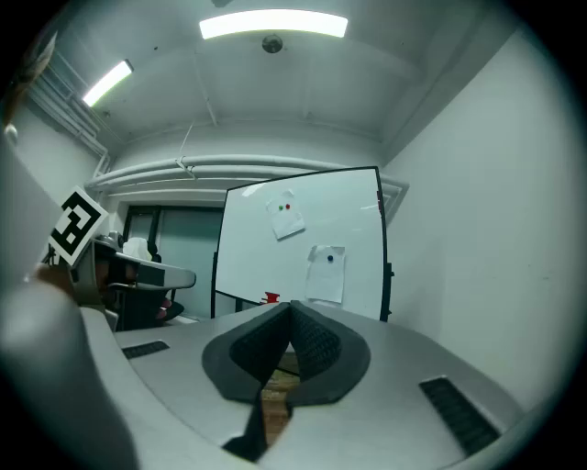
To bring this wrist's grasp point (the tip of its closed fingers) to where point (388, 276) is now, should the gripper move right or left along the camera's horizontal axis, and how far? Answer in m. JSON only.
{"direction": "right", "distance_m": 0.489}

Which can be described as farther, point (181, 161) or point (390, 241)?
point (390, 241)

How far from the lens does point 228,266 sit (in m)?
0.988

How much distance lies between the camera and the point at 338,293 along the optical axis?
0.679 metres

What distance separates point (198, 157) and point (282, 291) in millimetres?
1498

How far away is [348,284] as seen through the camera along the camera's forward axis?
26.64 inches

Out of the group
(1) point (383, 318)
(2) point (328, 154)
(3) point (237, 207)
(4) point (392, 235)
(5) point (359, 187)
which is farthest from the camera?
(2) point (328, 154)

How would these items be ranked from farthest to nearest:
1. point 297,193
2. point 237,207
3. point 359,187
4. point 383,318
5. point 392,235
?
point 392,235 → point 237,207 → point 297,193 → point 359,187 → point 383,318

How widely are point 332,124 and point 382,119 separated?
860 millimetres

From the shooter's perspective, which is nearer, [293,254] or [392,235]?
[293,254]

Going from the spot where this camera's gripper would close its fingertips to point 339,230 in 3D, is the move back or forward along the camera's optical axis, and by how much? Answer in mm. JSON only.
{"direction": "forward", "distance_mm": 643}

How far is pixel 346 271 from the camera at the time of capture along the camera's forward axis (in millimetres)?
694

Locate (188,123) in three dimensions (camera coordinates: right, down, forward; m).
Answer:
(-1.873, -1.952, 1.727)

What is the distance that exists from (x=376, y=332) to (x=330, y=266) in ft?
2.298

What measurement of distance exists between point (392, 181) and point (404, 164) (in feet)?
1.516

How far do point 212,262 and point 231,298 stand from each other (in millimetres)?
582

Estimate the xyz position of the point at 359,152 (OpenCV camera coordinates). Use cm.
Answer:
(104.2, -125.3, 187.7)

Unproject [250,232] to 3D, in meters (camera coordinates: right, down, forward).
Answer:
(-0.306, 0.000, 0.971)

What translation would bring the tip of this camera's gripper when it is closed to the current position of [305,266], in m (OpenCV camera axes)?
(0.078, 0.141, 0.672)

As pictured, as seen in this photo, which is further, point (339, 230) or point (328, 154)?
point (328, 154)

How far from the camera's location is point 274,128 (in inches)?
71.98

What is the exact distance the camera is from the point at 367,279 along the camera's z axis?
2.119 ft

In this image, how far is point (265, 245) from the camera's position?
2.966ft

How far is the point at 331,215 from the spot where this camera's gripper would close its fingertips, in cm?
73.0

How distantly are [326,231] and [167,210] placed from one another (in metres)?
2.613

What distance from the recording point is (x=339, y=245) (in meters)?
0.731

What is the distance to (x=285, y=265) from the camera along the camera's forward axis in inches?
32.44
